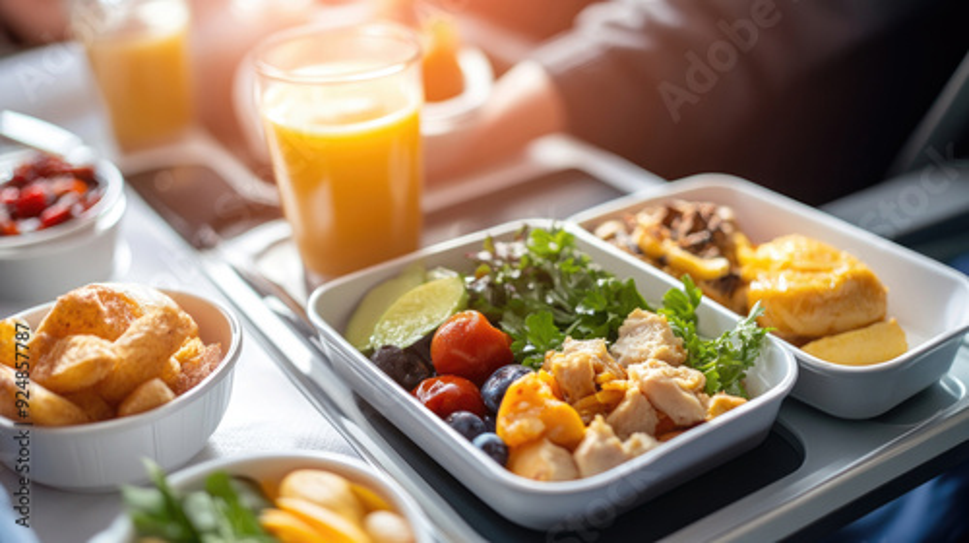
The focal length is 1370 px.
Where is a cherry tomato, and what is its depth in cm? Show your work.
Position in the image: (469, 348)
Opposite edges: (431, 344), (512, 353)
Apparent size = sqrt((512 - 431)^2 + (353 - 344)^2) = 81 px
True size ≈ 3.1 cm
Distance from the camera = focal length * true size / apparent size = 1370 * 3.1 / 81 = 52.4 cm
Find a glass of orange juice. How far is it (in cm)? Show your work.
Position in the image: (343, 140)
Opposite edges: (334, 28), (357, 268)
Apparent size = sqrt((357 - 334)^2 + (268 - 28)^2) = 241 px
True size ≈ 10.8 cm
Distance from the camera = focal length * true size / apparent size = 1370 * 10.8 / 241 = 61.4 cm
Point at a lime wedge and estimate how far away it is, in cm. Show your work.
Position in the image: (419, 313)
Opposite edges: (371, 344), (464, 284)
Apparent size = sqrt((464 - 371)^2 + (344 - 284)^2) = 111 px
True size ≈ 4.5 cm
Distance from the camera = focal length * true size / apparent size = 1370 * 4.5 / 111 = 55.5 cm
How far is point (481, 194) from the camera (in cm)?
72.0
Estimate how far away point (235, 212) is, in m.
0.70
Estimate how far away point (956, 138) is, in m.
0.76
